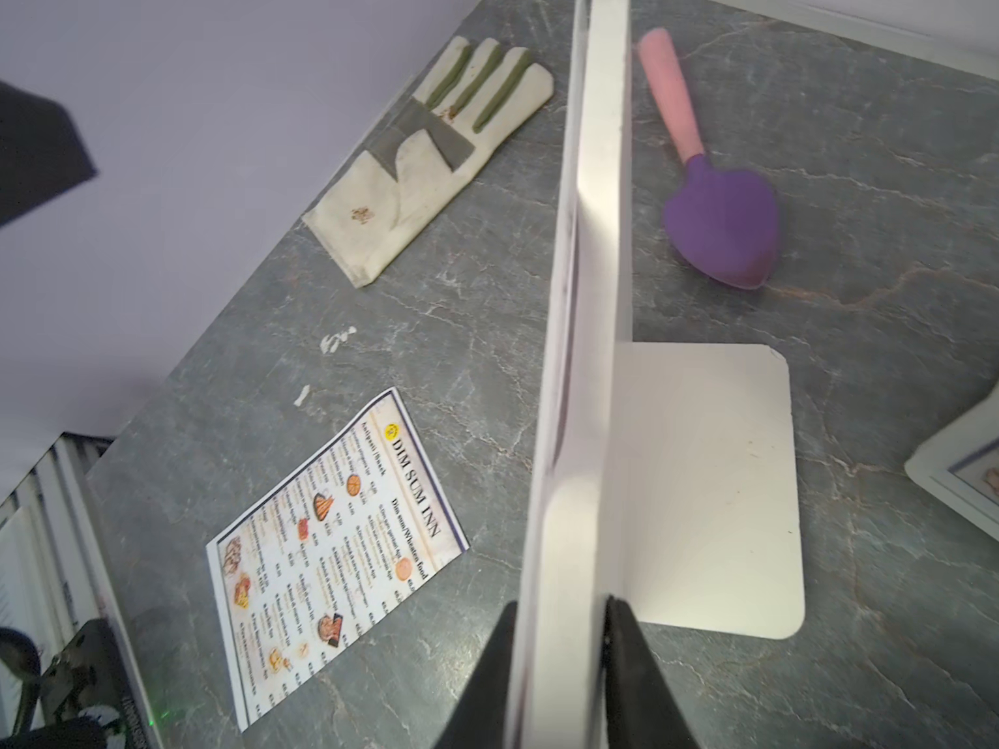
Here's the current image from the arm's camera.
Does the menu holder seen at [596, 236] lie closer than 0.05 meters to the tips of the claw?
No.
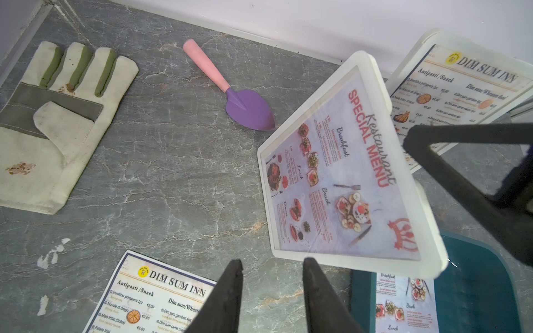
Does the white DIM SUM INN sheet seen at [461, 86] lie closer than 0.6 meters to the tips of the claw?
Yes.
